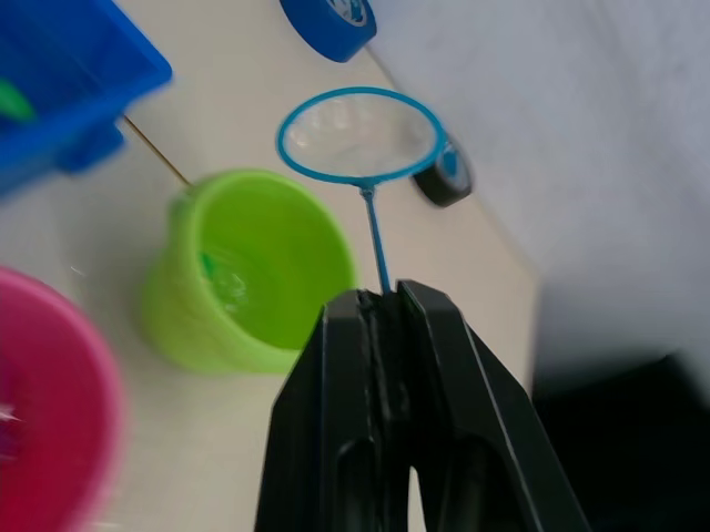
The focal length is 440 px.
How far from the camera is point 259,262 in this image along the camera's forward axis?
0.875 feet

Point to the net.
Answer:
[361, 137]

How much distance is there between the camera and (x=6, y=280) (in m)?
0.150

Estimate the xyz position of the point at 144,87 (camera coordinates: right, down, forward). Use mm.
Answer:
(-108, -90, 220)

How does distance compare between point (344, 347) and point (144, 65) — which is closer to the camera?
point (344, 347)

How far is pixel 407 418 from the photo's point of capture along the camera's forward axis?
6.4cm

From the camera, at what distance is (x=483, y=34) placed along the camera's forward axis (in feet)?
1.812

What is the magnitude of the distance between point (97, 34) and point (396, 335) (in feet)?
0.816

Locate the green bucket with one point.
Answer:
(253, 272)

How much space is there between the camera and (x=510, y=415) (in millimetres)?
60

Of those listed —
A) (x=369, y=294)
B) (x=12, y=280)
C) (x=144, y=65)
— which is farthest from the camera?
(x=144, y=65)

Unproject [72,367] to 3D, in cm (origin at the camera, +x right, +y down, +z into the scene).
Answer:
(-11.2, 4.2, 17.0)

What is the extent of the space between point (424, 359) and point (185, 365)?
0.205 meters

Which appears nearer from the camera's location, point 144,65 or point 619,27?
point 144,65

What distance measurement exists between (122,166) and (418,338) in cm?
26.7

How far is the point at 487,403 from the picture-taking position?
6.0 cm

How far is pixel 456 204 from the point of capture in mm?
558

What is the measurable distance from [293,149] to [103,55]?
0.125 m

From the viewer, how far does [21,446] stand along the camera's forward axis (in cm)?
17.2
